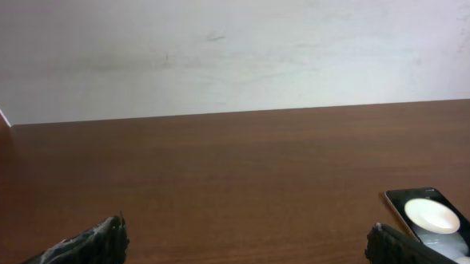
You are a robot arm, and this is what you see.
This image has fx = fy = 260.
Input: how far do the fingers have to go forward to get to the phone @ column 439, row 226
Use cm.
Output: 15.4 centimeters
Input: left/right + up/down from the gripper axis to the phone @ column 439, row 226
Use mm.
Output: 216 millimeters right, then 145 millimeters down
